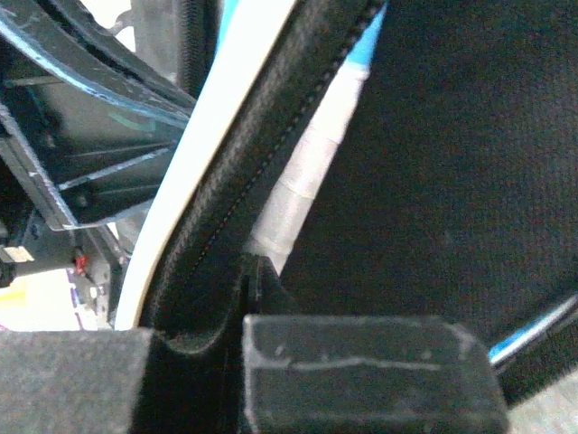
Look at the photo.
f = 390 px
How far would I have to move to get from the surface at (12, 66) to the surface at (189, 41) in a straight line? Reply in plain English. In the real scene, the surface at (12, 66) and the surface at (189, 41) are separated by 83 millimeters, point to point.
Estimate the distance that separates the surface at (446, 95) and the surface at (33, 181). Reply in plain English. Taking depth into account, the surface at (446, 95) and the surface at (33, 181) are 136 millimeters apart.
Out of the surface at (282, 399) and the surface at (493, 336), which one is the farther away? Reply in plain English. Depth comparison of the surface at (282, 399) and the surface at (493, 336): the farther is the surface at (493, 336).
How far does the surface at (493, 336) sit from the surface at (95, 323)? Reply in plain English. The distance of the surface at (95, 323) from the surface at (493, 336) is about 392 millimeters.
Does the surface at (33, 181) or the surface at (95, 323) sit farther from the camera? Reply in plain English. For the surface at (33, 181) versus the surface at (95, 323), the deeper object is the surface at (95, 323).
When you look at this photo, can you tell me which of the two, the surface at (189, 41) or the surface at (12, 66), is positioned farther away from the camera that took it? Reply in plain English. Comparing how far the surface at (189, 41) and the surface at (12, 66) are from the camera, the farther is the surface at (189, 41).
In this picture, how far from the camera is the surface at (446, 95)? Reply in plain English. The surface at (446, 95) sits 115 millimeters from the camera.
